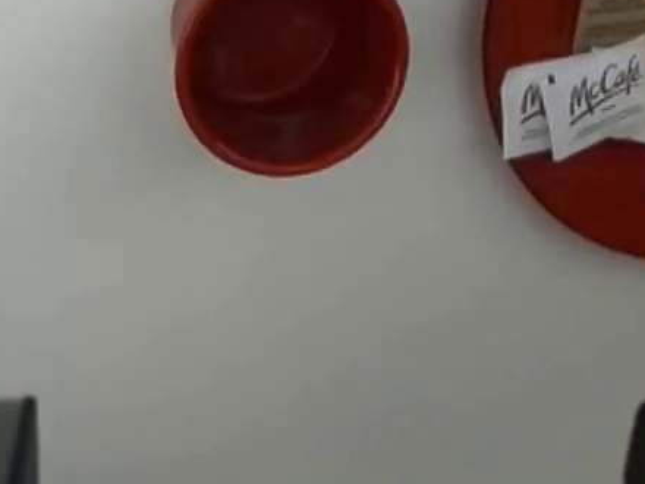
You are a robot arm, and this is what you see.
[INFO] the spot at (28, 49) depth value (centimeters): 48.9
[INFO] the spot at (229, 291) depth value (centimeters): 55.8
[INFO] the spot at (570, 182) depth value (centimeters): 55.7
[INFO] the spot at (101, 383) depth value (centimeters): 56.5
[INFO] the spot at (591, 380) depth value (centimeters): 62.8
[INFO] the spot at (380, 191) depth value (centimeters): 55.4
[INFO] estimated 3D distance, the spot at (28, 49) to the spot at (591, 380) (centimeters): 35.6
